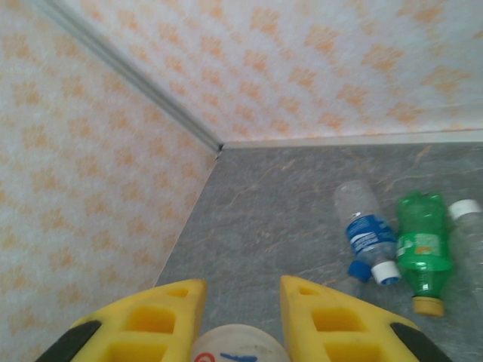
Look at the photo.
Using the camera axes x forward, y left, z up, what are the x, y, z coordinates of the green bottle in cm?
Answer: (35.9, -22.2, -10.4)
